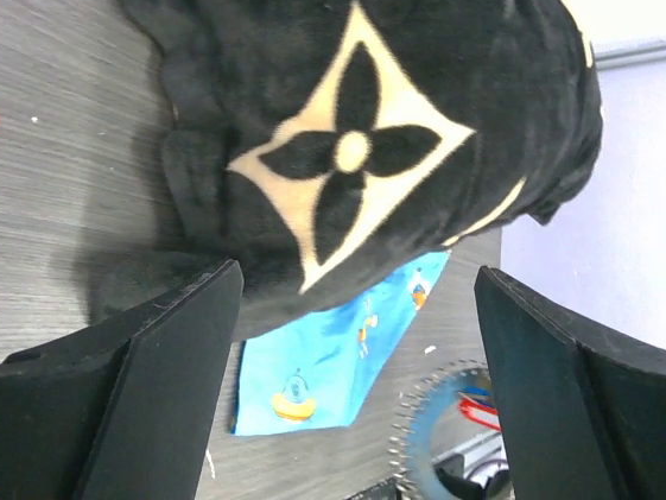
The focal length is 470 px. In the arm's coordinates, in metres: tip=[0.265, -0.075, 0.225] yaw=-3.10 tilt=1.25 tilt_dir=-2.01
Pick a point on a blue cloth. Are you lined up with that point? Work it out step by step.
Blue cloth: pixel (309, 374)
Spot straight below the gripper: (61, 266)
Gap right in the picture ≈ 0.218 m
Gap up in the picture ≈ -0.096 m
Picture right, in the arm's axes = (cos(yaw), sin(yaw)) = (cos(-3.10), sin(-3.10)) = (-0.999, -0.042)
Picture up, in the arm's axes = (-sin(yaw), cos(yaw)) = (0.042, -0.999)
Move = gap right × picture right + gap up × picture up = 0.218 × (-0.999, -0.042) + (-0.096) × (0.042, -0.999) = (-0.222, 0.087) m
Goal = tip + move = (0.265, -0.075) + (-0.222, 0.087) = (0.043, 0.012) m
Length of the move = √((-0.222)² + 0.087²) = 0.238 m
Lined up (within 0.02 m)? 0.238 ≥ 0.02, so no
